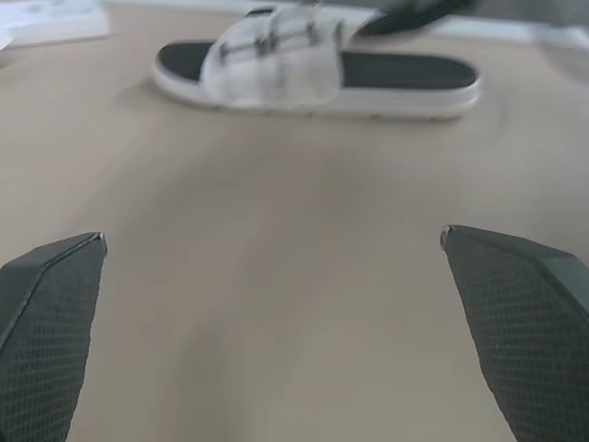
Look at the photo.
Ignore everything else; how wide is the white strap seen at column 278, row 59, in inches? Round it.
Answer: around 3 in
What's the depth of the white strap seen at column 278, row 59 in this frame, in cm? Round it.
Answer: around 36 cm
